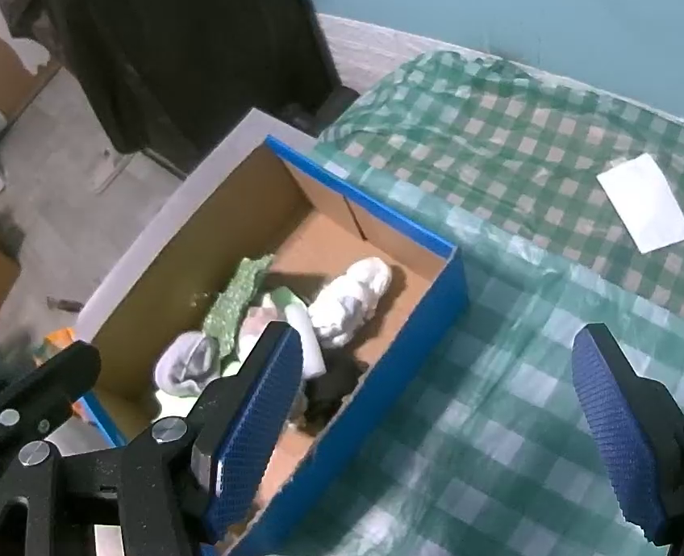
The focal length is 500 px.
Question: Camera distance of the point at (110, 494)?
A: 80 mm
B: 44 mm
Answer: A: 80 mm

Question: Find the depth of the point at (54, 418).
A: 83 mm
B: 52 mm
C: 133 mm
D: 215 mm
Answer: C: 133 mm

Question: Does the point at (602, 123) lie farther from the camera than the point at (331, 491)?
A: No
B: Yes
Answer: B: Yes

